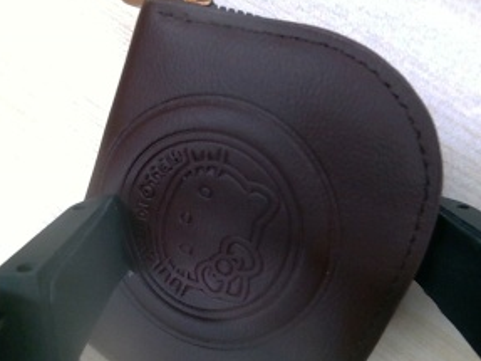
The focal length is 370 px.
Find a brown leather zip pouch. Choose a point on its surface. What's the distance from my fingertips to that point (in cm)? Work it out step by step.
Where the fingertips would meet: pixel (261, 210), depth ≈ 11.2 cm
Brown leather zip pouch: pixel (268, 165), depth ≈ 8.4 cm
Forward = object depth − fingertip depth = 8.4 − 11.2 = -2.8 cm
Right of the fingertips ≈ 0.0 cm
Down from the fingertips ≈ -1.2 cm
Total distance = √(forward² + right² + down²) = √((-2.8)² + 0.0² + (-1.2)²) = 3.0 cm
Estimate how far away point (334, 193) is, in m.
0.081
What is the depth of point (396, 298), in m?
0.083
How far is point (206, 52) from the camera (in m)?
0.084
